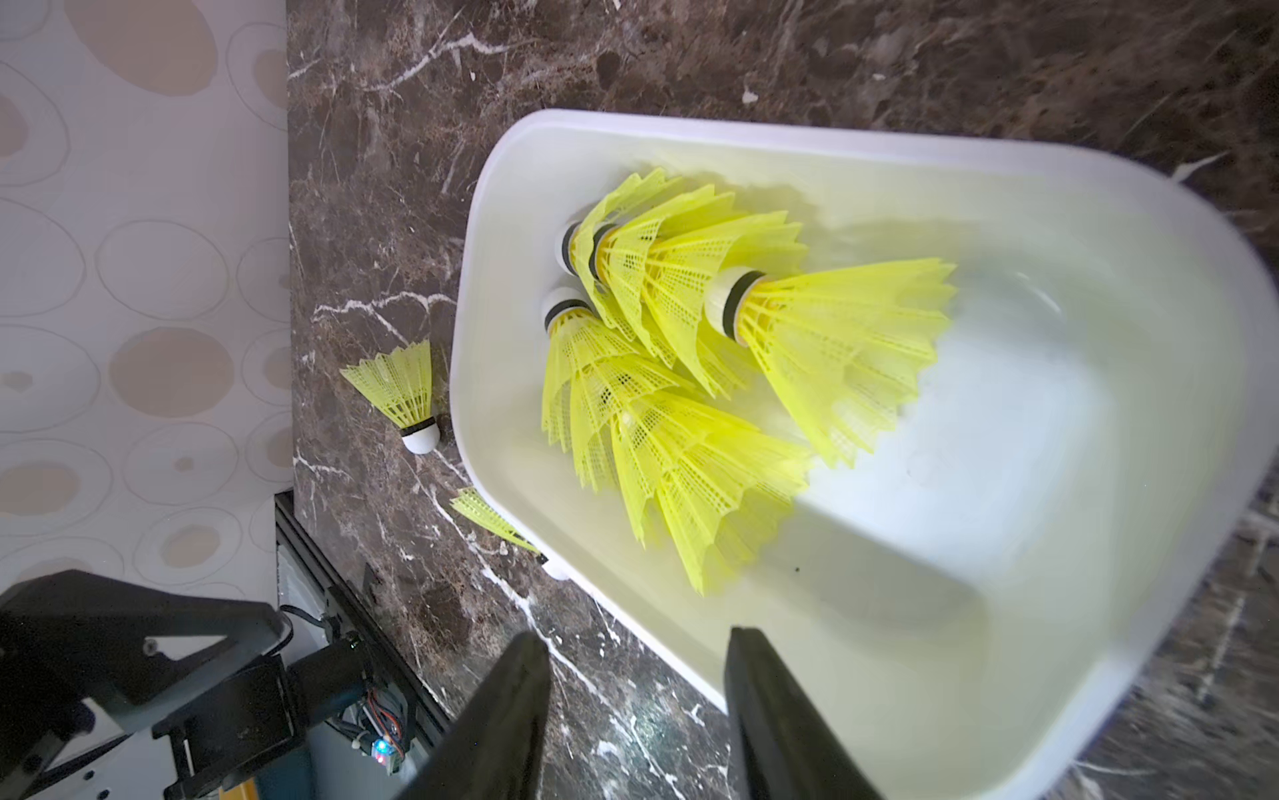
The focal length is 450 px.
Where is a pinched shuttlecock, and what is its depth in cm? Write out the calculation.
Pixel: (393, 379)
Endpoints: (383, 354), (419, 453)
Span in pixels = sqrt((419 - 383)^2 + (453 - 354)^2) = 105 px
Real span ≈ 7.6 cm
Distance = focal length * real span / span in pixels = 450 * 7.6 / 105 = 32.6 cm
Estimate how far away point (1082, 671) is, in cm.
9.7
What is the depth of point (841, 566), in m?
0.182
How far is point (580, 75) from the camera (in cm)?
24.4
